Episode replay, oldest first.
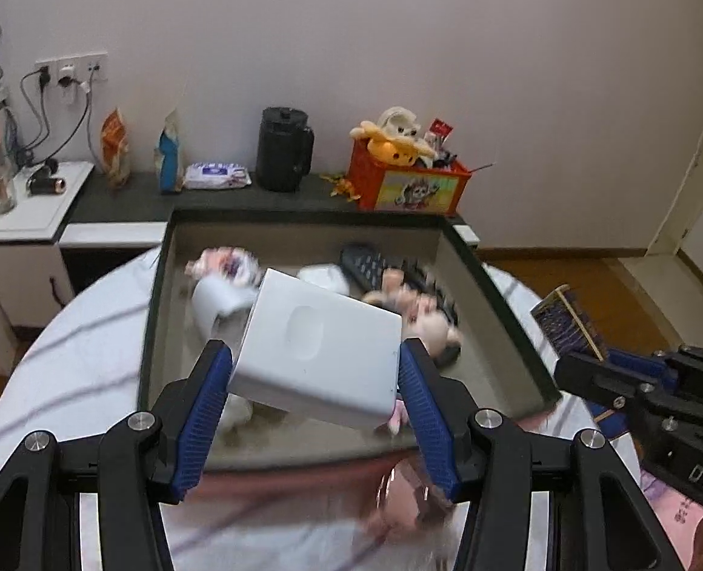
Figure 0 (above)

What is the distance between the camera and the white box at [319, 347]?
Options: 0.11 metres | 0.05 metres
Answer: 0.11 metres
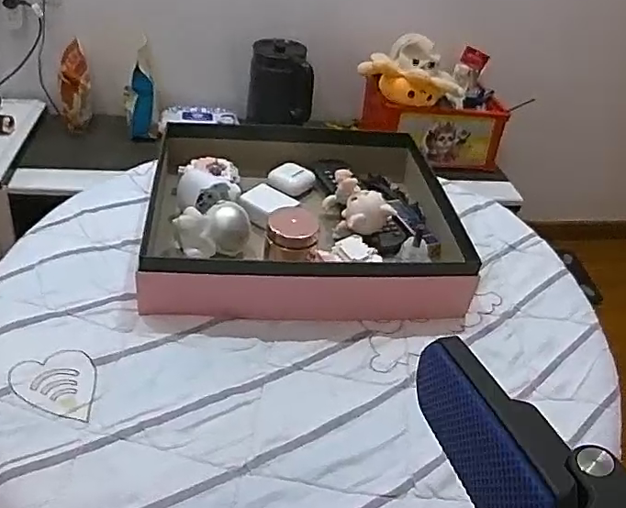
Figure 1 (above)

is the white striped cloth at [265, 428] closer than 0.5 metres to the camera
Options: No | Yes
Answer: Yes
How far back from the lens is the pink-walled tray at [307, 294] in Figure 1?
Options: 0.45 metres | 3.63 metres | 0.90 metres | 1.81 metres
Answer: 0.45 metres
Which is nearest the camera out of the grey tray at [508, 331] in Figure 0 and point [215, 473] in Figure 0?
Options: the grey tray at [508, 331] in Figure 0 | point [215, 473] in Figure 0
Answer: point [215, 473] in Figure 0
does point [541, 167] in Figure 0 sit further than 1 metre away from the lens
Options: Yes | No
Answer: Yes
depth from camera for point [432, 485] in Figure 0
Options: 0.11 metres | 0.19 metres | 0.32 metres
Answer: 0.19 metres
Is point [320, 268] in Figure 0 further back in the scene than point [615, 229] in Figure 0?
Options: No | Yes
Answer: No
